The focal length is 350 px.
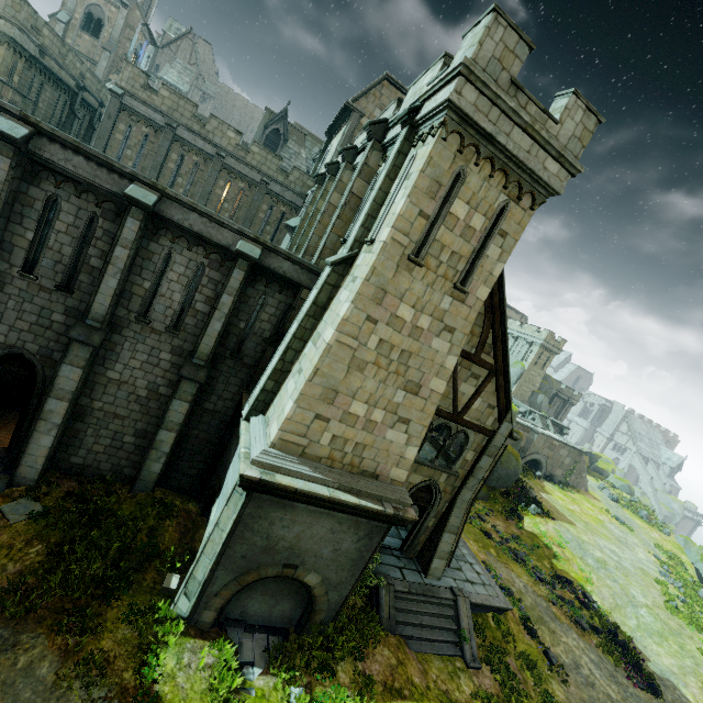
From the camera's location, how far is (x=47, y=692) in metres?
7.14

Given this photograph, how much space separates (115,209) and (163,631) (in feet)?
38.4

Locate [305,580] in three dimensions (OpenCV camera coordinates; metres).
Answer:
(-1.31, 6.59, 10.11)

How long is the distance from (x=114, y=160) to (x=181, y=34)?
7680 centimetres

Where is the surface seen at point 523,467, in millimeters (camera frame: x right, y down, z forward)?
(19669, 13260, 40219)

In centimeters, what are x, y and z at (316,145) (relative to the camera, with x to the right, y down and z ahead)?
(-481, -2862, 4884)

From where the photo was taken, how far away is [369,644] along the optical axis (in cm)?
1130

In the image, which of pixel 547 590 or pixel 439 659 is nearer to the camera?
pixel 439 659

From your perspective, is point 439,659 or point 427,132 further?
point 439,659

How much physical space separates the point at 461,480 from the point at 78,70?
1446 inches

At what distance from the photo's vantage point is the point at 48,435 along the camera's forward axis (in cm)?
1094

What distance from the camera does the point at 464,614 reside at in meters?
14.1

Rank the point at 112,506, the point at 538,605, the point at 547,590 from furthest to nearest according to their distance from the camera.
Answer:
the point at 547,590 → the point at 538,605 → the point at 112,506

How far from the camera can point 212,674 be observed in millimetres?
8336

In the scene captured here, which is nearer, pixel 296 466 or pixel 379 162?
pixel 296 466

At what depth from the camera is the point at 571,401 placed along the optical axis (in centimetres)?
5781

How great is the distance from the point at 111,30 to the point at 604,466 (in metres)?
87.4

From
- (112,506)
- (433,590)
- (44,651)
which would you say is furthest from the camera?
(433,590)

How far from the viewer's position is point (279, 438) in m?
9.09

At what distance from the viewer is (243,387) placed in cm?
1309

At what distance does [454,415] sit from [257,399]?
7501mm

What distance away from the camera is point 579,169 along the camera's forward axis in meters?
9.16

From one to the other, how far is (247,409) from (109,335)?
5.32 meters
